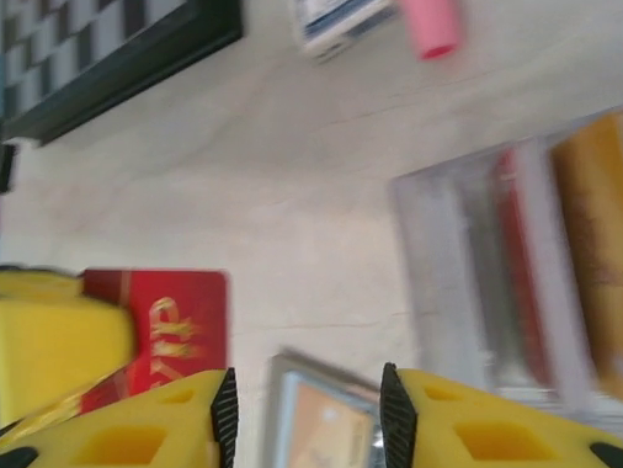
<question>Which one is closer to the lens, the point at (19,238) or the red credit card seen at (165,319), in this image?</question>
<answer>the red credit card seen at (165,319)</answer>
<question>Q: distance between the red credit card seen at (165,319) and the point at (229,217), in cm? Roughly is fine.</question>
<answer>21 centimetres</answer>
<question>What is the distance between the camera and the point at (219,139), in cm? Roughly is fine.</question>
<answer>36 centimetres</answer>
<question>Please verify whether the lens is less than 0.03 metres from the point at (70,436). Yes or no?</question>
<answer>no</answer>
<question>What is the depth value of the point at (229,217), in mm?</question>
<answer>348 millimetres</answer>
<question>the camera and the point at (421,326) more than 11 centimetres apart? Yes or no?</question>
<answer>yes</answer>
